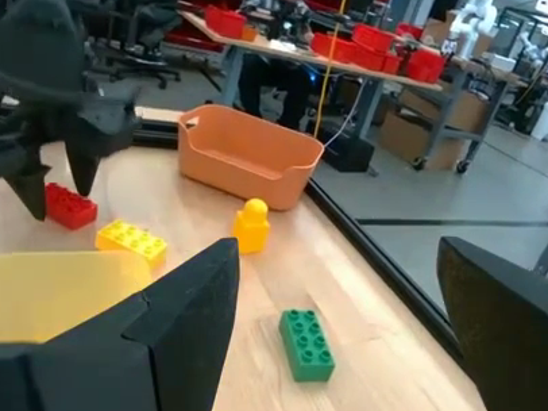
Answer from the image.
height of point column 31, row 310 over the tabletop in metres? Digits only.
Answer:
0.020
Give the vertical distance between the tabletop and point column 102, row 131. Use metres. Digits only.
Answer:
0.125
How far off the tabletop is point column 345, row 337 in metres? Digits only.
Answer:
0.000
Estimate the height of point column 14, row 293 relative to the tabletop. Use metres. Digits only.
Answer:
0.035
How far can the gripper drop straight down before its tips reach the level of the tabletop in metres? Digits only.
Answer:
0.231
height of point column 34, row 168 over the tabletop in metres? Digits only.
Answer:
0.079
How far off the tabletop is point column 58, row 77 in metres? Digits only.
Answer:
0.177
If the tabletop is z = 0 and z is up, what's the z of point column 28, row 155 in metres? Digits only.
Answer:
0.094
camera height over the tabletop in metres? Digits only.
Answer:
0.288
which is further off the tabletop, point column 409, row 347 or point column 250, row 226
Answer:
point column 250, row 226
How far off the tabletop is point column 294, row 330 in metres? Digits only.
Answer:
0.019
